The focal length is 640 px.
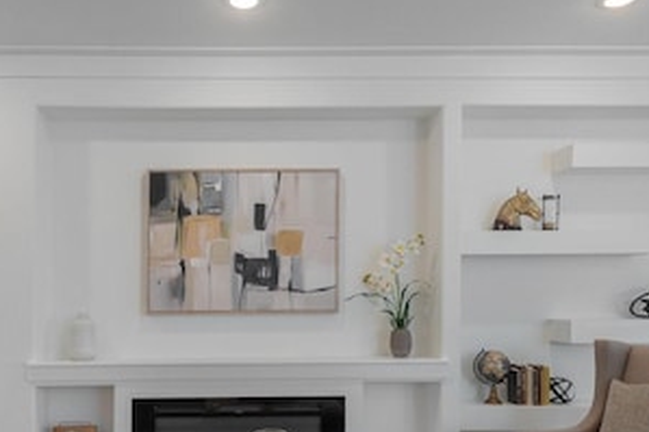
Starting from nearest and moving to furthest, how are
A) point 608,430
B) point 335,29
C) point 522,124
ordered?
point 608,430, point 335,29, point 522,124

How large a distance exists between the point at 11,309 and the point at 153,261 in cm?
82

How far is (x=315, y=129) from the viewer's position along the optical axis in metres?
3.92

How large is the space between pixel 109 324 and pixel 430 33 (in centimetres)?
237

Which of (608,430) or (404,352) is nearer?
(608,430)

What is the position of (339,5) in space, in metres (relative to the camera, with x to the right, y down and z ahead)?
(0.05, -0.94, 3.12)

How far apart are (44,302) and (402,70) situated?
93.4 inches

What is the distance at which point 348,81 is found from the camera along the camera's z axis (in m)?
3.69

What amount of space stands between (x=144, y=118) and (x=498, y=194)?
2142mm

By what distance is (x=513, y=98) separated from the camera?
3.77 metres

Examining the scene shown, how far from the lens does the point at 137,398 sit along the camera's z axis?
10.8 feet

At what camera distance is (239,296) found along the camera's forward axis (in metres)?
3.68

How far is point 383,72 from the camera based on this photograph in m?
3.69

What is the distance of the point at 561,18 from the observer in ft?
11.0

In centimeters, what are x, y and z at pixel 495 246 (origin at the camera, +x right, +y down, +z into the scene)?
(95, 19, 373)

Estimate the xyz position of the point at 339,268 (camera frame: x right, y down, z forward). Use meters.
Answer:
(0.08, 0.32, 3.79)

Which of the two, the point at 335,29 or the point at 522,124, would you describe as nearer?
the point at 335,29

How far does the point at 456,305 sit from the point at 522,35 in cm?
143

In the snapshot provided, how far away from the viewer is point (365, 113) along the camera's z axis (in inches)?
152

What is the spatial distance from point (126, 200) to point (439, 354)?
6.61 ft

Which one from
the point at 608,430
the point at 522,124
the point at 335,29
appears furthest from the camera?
the point at 522,124

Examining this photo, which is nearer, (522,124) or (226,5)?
(226,5)

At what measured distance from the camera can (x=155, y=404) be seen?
3333mm
